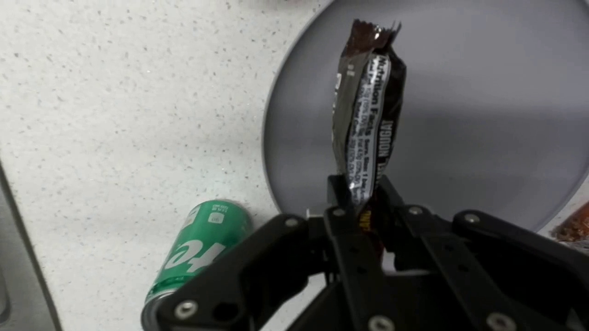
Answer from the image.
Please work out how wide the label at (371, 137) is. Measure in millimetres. 18 mm
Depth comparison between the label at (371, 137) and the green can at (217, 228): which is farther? The green can
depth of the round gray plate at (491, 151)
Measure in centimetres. 27.5 cm
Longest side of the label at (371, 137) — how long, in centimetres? 6.4 cm
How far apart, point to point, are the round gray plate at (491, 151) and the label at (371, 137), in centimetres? 19.0 cm
